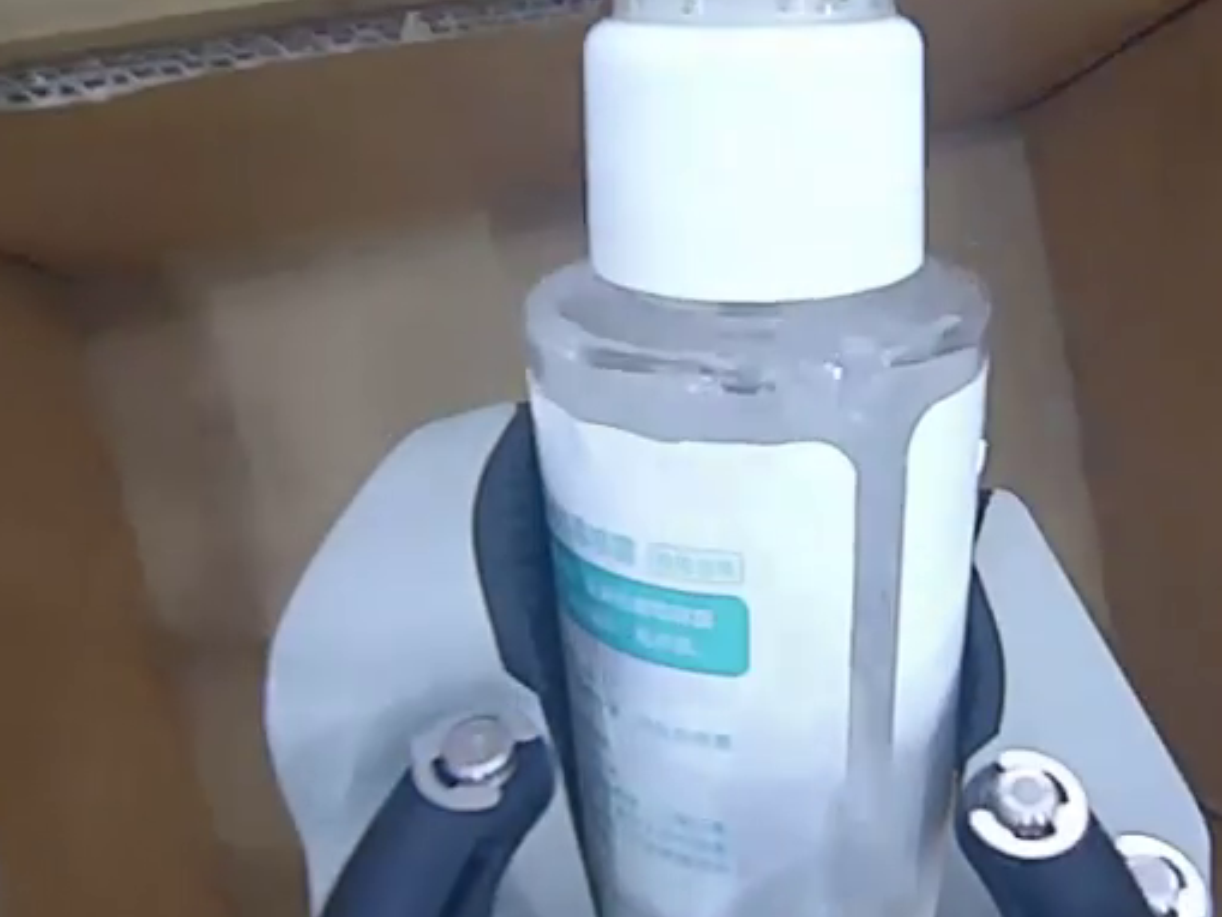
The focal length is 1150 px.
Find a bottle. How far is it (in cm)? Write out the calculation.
Position in the image: (755, 385)
Edge pixels: (531, 364), (985, 364)
Apparent span = 985 - 531 = 454 px
Real span ≈ 4.0 cm
Depth = focal length × real span / apparent span = 1150 × 4.0 / 454 = 10.1 cm
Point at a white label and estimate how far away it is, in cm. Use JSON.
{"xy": [767, 879], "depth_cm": 11.2}
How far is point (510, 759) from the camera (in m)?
0.091
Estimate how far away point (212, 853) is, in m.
0.322
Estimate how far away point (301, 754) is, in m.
0.099
